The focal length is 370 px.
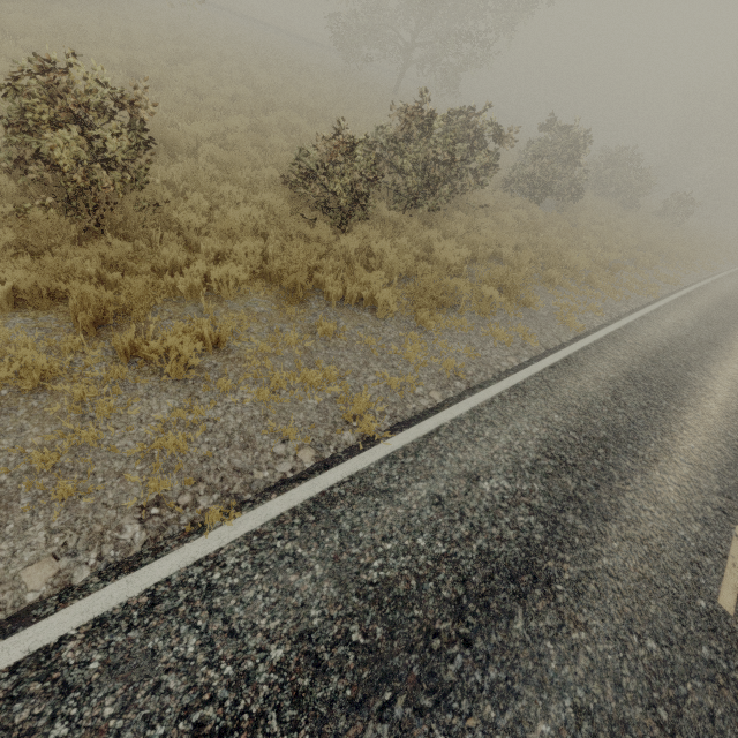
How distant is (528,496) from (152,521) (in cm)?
410

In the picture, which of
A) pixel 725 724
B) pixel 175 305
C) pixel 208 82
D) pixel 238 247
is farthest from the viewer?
pixel 208 82

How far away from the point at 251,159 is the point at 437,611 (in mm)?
10700

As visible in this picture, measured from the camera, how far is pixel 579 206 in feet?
68.4

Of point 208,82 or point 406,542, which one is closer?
point 406,542

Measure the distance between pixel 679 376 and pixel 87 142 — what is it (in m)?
12.3

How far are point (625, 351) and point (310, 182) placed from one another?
8246mm

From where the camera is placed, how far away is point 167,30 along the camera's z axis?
1895 centimetres

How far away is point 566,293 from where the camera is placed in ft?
35.6

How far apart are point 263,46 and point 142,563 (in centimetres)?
3386

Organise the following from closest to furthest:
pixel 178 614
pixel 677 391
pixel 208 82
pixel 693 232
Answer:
pixel 178 614
pixel 677 391
pixel 208 82
pixel 693 232

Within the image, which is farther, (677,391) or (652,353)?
(652,353)

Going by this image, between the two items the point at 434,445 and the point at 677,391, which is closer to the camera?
the point at 434,445

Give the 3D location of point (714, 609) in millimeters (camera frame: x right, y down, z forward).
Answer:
(3916, 2726, 4184)

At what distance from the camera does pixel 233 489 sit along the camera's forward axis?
368 cm

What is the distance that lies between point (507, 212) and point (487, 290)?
737cm

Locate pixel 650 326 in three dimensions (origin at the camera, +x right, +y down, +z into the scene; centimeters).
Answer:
(805, -120, 1054)

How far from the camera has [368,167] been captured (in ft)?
26.1

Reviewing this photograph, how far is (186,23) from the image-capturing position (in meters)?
22.7

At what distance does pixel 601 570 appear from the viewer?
409 centimetres

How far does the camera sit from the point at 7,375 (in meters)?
3.51

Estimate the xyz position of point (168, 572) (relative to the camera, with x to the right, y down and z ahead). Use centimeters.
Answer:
(-159, 161, 292)

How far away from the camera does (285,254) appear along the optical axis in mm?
6953
